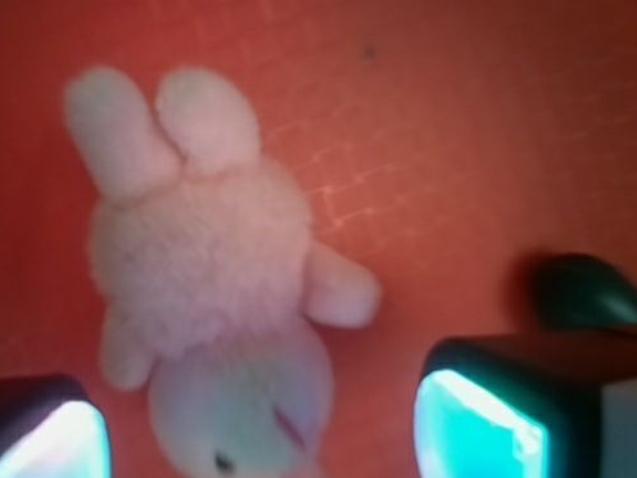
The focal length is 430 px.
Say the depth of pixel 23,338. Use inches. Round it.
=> Maybe 3 in.
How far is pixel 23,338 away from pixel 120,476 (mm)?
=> I'd say 40 mm.
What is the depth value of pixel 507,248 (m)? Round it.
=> Roughly 0.11 m from the viewpoint.
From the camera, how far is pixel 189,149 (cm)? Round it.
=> Maybe 7 cm.
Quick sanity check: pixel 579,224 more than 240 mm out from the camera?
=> No.
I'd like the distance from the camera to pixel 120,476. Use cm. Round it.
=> Around 9 cm.
